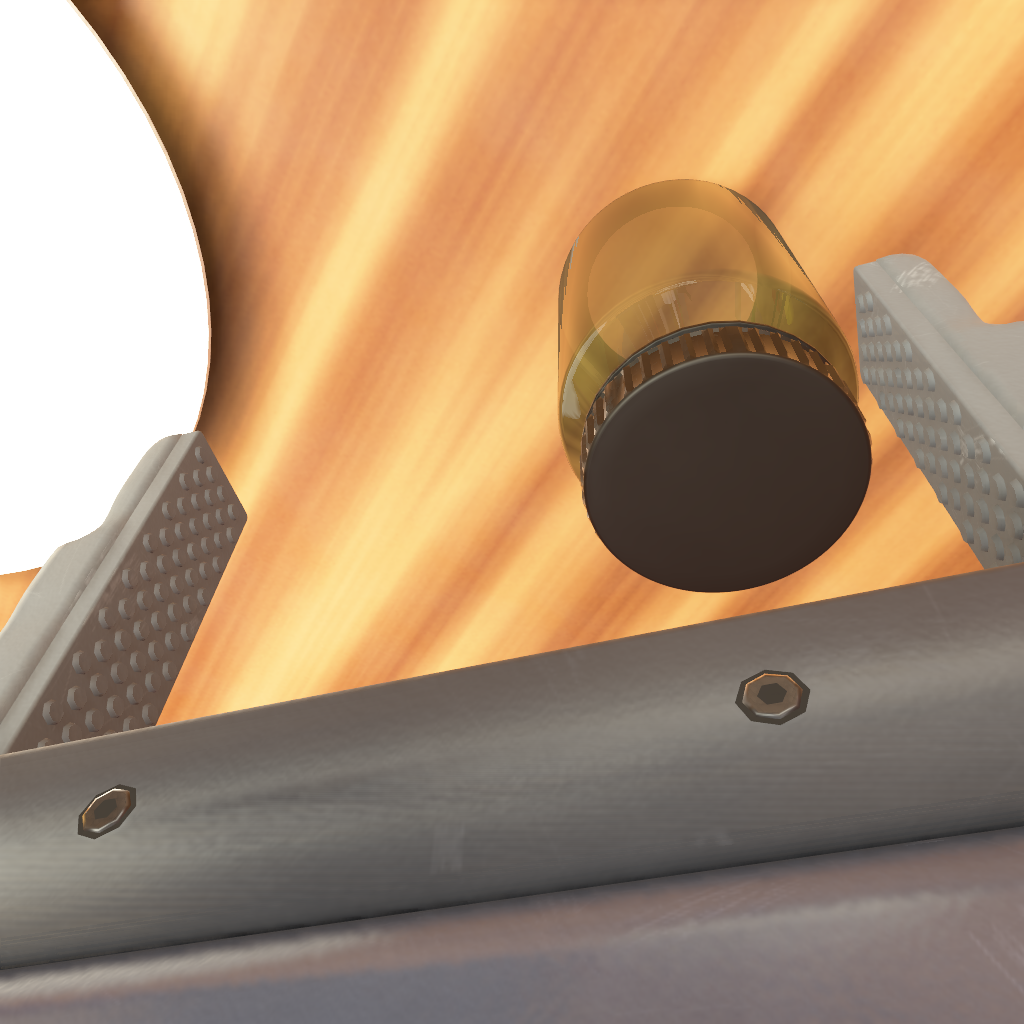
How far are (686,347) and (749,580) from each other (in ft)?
0.203

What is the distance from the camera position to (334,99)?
274mm

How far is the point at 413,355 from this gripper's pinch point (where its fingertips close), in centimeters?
17.4

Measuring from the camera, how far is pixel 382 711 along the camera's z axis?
0.229 feet

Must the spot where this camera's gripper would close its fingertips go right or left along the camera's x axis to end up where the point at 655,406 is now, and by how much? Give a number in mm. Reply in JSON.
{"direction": "right", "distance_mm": 29}

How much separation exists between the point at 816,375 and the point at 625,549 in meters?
0.059

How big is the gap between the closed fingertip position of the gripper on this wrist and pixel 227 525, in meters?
0.057

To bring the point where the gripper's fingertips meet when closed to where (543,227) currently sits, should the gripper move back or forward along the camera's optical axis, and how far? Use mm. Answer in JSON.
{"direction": "forward", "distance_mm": 139}

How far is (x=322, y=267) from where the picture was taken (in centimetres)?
30.4

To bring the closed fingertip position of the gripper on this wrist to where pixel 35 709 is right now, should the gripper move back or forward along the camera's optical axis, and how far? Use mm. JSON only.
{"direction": "back", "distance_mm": 49}

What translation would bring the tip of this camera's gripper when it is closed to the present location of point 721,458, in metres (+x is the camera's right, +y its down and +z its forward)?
(0.045, 0.007, 0.046)

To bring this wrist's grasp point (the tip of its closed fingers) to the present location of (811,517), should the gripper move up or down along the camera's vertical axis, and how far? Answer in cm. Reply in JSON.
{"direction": "down", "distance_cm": 2.0}

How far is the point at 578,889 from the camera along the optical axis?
0.182 ft

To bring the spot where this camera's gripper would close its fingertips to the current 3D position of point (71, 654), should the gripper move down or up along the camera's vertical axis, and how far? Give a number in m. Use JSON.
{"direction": "down", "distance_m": 0.037}

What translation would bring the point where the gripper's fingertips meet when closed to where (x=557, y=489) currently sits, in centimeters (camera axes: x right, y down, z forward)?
(1.6, 1.0, 19.5)

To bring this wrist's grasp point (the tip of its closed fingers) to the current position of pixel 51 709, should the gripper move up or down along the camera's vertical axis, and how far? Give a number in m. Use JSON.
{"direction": "down", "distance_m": 0.042}

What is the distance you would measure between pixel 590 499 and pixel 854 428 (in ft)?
0.195

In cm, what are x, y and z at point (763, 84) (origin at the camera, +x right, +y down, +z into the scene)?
(7.4, -12.6, 26.7)

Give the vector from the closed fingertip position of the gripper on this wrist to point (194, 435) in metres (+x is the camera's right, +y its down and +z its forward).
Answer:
(-0.057, 0.005, 0.002)

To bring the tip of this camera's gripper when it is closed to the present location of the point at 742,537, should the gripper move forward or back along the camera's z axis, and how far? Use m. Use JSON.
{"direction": "forward", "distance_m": 0.058}
